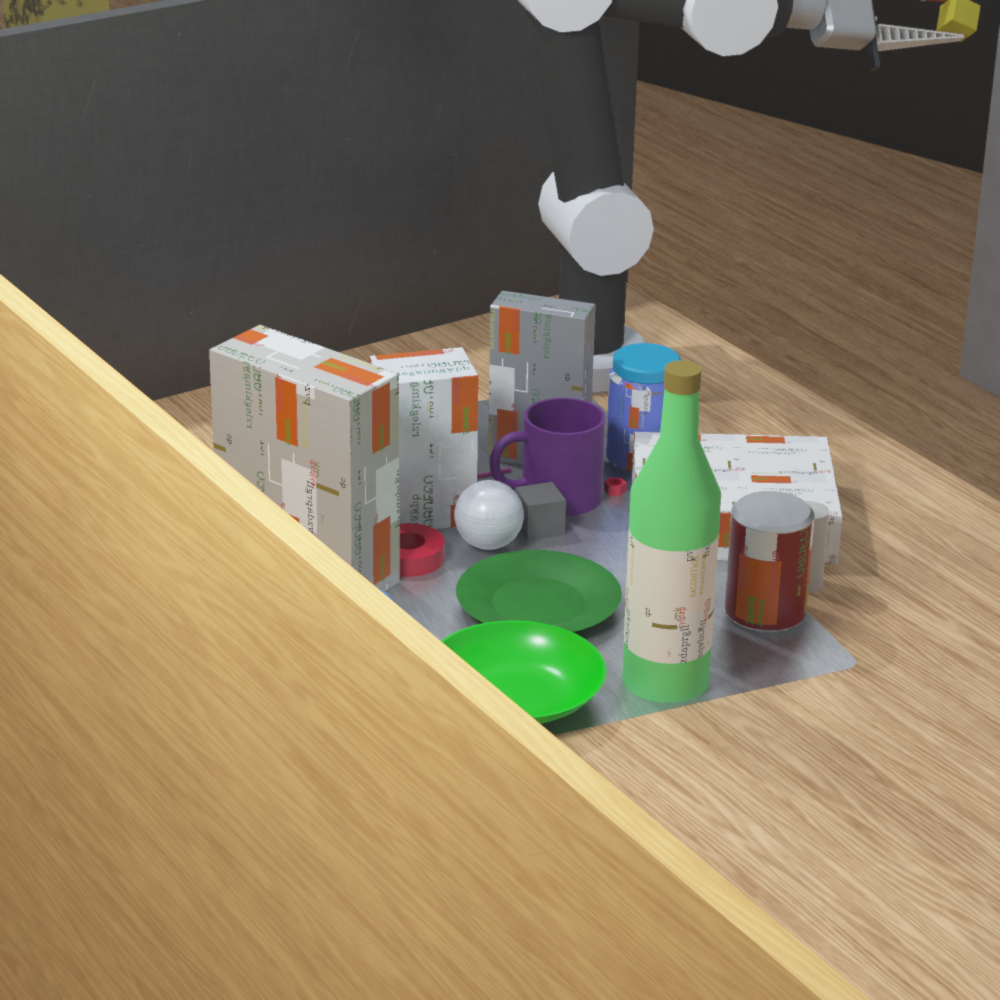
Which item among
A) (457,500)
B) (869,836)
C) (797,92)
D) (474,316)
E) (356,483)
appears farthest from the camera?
(797,92)

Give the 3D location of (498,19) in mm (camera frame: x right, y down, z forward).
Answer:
(-2, -514, 2750)

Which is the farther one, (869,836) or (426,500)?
(426,500)

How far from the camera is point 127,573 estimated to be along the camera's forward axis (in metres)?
1.880

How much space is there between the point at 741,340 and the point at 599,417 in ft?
8.170

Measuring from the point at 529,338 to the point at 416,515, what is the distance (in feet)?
0.702

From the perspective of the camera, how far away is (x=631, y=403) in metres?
2.537

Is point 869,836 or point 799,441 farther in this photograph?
point 799,441

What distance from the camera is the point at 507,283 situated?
291.0cm

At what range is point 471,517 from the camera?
2.403 m

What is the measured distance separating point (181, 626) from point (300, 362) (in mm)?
523

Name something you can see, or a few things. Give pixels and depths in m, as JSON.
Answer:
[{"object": "cube", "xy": [542, 511], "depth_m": 2.445}, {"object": "can", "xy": [769, 561], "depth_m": 2.275}]

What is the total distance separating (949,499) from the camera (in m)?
2.543

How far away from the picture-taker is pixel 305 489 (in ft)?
7.576

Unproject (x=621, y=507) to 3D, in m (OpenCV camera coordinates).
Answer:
(0.119, 0.007, 2.516)

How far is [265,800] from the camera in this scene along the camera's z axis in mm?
1773

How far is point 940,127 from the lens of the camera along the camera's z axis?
5772 millimetres

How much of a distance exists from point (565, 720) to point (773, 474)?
1.350 ft
